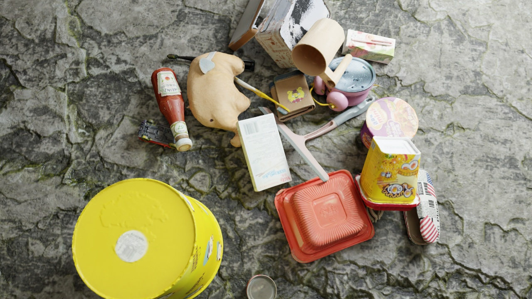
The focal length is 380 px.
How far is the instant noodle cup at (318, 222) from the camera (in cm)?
79.7
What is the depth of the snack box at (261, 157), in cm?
83.1
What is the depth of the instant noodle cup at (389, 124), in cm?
84.8
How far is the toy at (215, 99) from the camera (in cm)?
86.2
